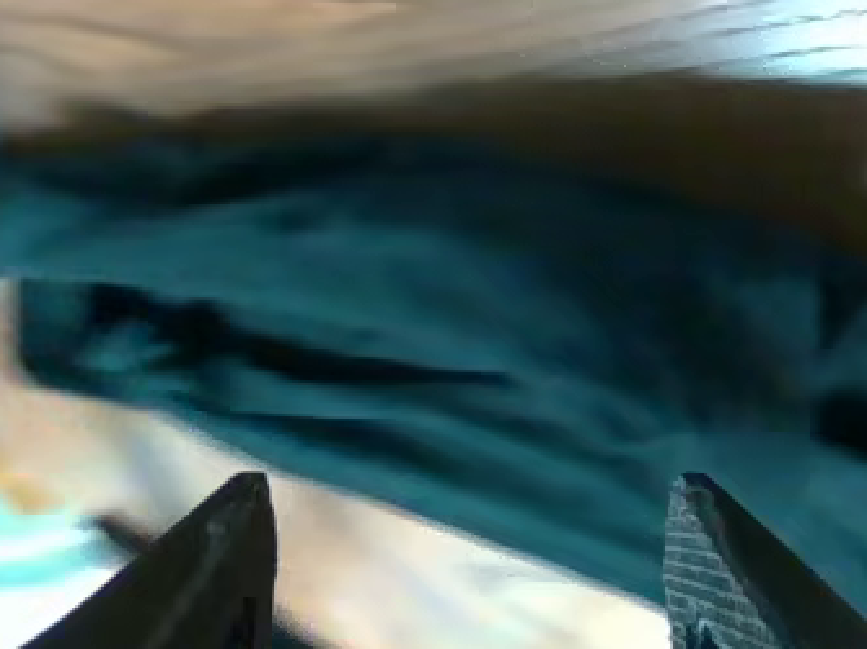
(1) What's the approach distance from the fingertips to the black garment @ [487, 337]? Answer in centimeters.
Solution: 6.7
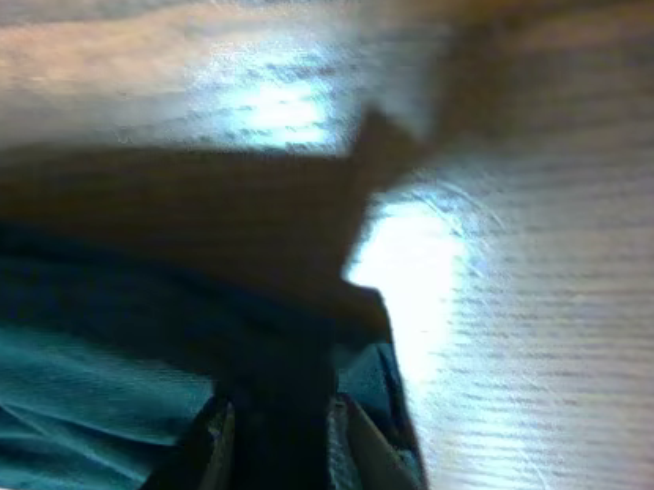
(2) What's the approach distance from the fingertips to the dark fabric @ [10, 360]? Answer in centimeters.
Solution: 3.9
